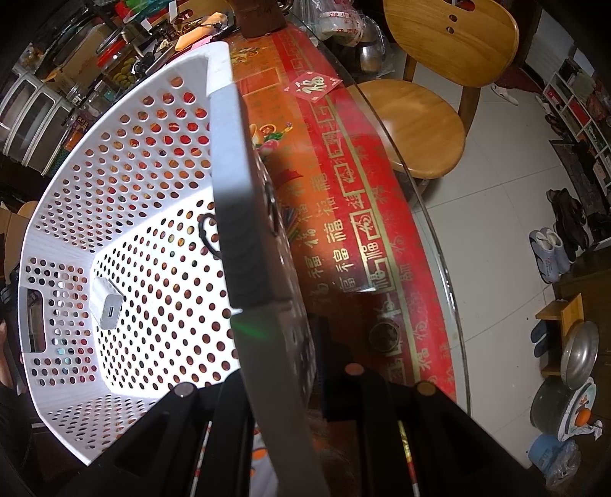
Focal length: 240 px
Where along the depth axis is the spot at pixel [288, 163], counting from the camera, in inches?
7.8

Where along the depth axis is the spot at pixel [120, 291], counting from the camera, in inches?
7.9

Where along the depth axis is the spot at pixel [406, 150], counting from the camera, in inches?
22.3

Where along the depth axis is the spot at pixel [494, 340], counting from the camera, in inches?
28.9

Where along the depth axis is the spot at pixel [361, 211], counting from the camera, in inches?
7.0

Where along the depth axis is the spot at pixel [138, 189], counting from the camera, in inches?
6.7

